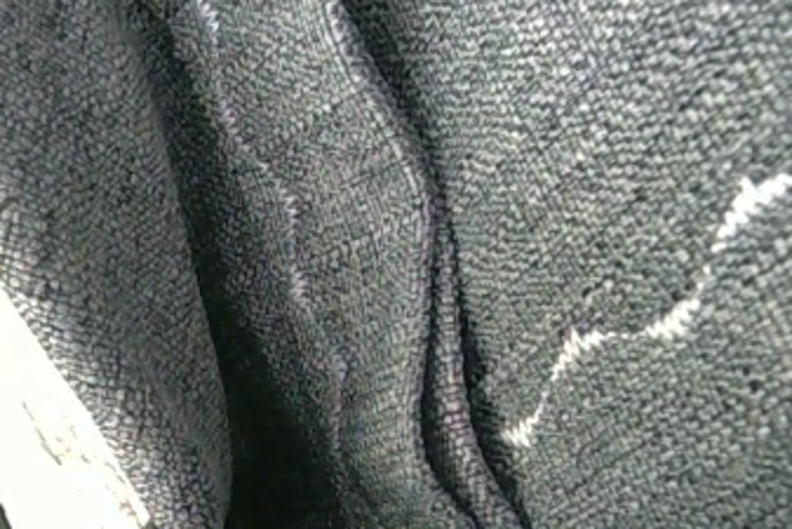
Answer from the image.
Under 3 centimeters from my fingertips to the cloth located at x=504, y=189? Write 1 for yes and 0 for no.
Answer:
0
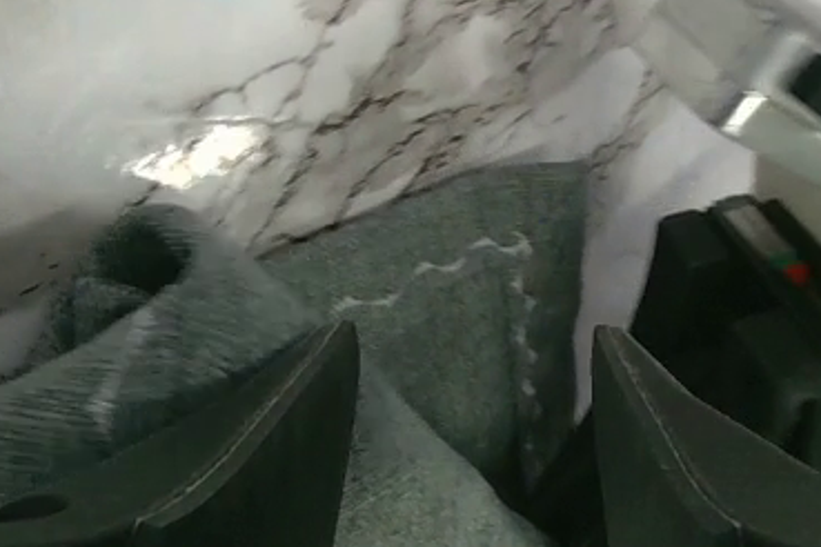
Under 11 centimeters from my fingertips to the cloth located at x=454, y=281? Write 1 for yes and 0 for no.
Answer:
1
